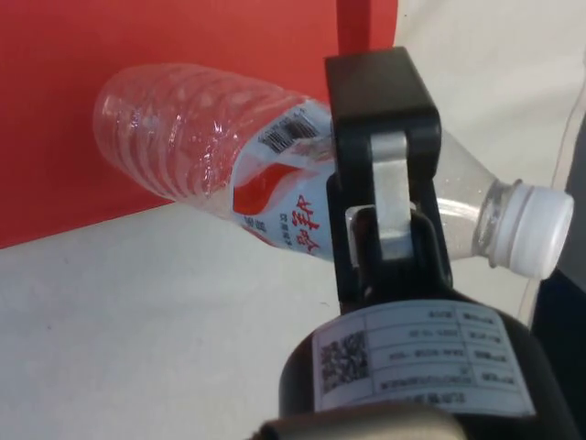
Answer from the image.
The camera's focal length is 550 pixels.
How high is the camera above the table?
The camera is at 39.2 centimeters.

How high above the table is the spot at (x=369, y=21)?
Its height is 2.7 centimeters.

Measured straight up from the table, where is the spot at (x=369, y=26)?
Its height is 2.7 centimeters.

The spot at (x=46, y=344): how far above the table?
It's 0.0 centimeters up.

